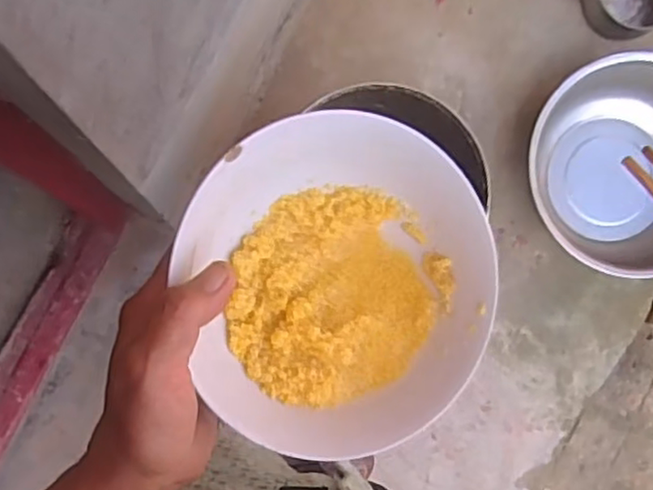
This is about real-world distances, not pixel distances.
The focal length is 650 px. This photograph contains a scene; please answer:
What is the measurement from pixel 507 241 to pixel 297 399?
0.955 metres

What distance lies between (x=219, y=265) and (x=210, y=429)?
0.278 feet

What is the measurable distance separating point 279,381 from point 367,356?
48mm

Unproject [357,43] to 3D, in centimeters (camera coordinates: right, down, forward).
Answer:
(5.3, -34.6, 122.2)

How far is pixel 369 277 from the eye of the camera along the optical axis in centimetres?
34.2

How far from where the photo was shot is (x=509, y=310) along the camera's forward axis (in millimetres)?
1216

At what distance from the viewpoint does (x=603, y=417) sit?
1261mm

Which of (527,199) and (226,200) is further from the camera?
(527,199)

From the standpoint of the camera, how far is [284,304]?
32.7cm

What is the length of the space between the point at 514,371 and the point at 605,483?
0.326 m

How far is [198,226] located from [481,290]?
5.41 inches

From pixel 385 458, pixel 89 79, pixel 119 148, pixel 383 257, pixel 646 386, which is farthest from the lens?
pixel 646 386

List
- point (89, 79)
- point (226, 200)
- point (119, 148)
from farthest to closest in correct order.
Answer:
point (119, 148) → point (89, 79) → point (226, 200)

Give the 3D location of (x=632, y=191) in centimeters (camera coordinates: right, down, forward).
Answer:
(55.3, -8.6, 123.3)

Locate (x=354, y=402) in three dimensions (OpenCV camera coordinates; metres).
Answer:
(0.014, 0.082, 0.326)

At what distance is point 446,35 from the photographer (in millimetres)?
1227

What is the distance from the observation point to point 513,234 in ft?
3.959

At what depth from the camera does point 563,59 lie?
126.8cm

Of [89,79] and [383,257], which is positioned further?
[89,79]

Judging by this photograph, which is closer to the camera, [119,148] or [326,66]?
[119,148]

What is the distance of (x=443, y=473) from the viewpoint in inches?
45.83

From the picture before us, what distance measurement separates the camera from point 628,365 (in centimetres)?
125.8

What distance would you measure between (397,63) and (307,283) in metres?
0.953
